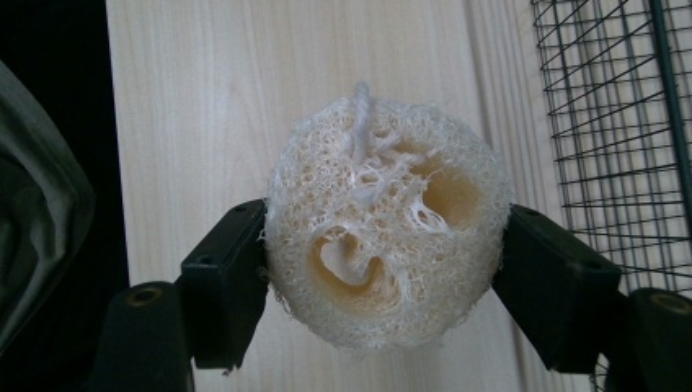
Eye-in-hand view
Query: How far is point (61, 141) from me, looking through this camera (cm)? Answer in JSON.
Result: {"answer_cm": 29}
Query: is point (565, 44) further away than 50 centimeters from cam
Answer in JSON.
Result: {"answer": false}
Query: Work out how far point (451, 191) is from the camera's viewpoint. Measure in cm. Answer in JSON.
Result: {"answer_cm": 7}
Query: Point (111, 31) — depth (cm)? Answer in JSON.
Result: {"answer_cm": 21}
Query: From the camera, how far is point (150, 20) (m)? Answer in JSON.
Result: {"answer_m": 0.21}
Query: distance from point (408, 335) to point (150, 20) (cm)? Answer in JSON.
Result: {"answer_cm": 23}
